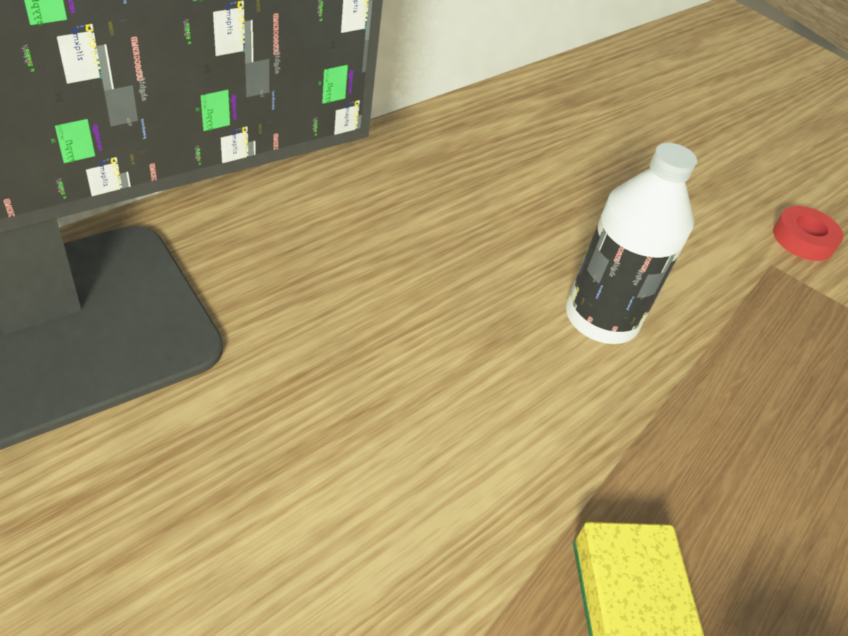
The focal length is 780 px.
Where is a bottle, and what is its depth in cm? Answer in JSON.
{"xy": [634, 249], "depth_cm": 58.3}
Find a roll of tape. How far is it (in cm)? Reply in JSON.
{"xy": [804, 242], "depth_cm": 76.3}
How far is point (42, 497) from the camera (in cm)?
49.6
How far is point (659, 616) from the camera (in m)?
0.47
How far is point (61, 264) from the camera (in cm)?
55.1
